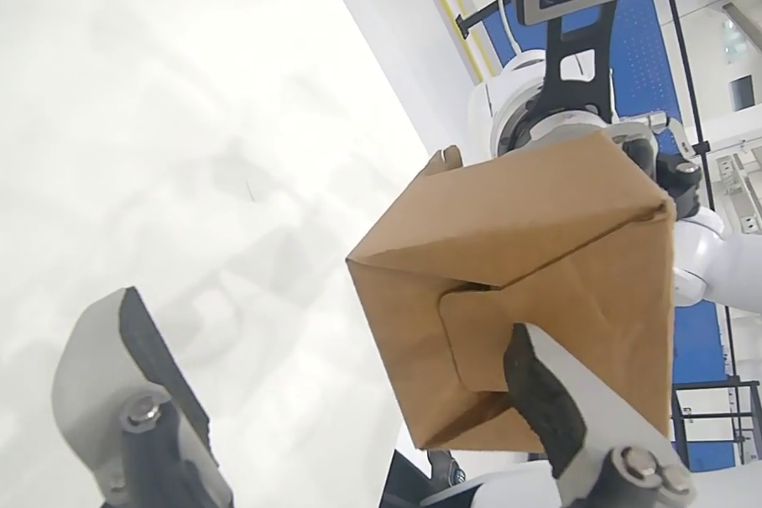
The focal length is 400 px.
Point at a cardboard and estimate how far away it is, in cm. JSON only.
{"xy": [558, 238], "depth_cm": 9.5}
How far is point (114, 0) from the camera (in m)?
0.28
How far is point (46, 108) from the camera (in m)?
0.24
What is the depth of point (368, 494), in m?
0.42
